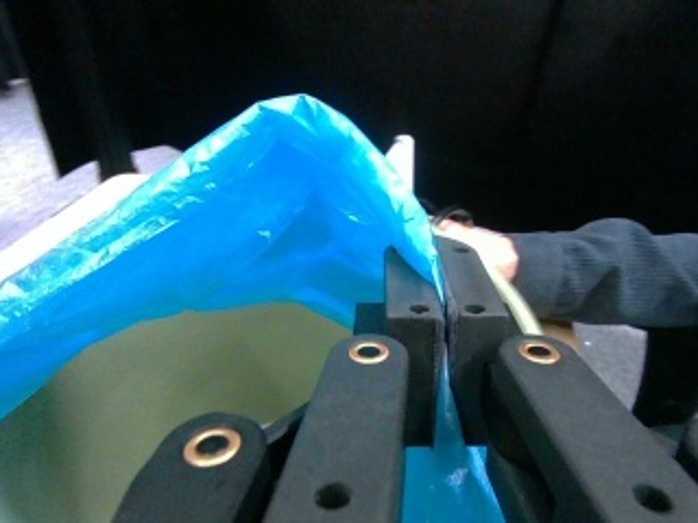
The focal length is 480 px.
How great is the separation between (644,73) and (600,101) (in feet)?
0.35

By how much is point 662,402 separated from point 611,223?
0.24 metres

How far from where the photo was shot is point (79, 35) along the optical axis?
1.23m

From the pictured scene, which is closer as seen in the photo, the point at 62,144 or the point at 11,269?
the point at 11,269

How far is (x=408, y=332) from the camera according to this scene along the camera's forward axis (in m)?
0.08

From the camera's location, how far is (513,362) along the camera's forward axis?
70 millimetres

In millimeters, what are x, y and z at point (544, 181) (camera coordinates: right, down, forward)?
(545, -222, 1284)

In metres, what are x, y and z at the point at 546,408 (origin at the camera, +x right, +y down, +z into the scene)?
(0.026, 0.019, 0.060)

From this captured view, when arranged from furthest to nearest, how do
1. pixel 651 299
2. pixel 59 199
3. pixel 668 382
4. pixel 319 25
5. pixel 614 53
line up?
pixel 59 199, pixel 319 25, pixel 614 53, pixel 668 382, pixel 651 299

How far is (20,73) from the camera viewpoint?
228.3 centimetres

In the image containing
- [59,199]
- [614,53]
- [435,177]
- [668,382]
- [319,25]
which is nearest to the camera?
[668,382]

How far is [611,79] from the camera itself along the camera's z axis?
3.598 feet

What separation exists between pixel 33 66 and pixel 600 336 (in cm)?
172.8

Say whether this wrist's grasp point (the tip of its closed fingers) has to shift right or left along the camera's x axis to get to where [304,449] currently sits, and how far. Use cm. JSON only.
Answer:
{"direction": "left", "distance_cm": 2.3}

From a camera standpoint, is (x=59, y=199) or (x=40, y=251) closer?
(x=40, y=251)

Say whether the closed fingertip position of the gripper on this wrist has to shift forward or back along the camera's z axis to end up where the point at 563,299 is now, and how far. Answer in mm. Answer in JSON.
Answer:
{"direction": "forward", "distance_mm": 309}

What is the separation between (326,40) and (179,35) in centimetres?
42.1

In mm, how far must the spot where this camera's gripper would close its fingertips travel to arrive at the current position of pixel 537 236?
363

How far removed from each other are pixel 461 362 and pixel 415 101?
127.0 centimetres

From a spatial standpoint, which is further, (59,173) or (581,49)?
(59,173)

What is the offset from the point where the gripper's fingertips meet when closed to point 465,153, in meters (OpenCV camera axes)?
(0.310, -0.309, 1.192)

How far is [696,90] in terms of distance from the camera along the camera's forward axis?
1.06 meters

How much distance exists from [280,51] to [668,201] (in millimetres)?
1125

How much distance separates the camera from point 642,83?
3.550 feet

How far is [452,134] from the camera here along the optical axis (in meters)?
1.28

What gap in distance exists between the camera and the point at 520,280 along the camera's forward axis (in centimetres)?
42.2

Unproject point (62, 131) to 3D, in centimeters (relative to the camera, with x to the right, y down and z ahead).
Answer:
(-80.5, -36.6, 138.6)
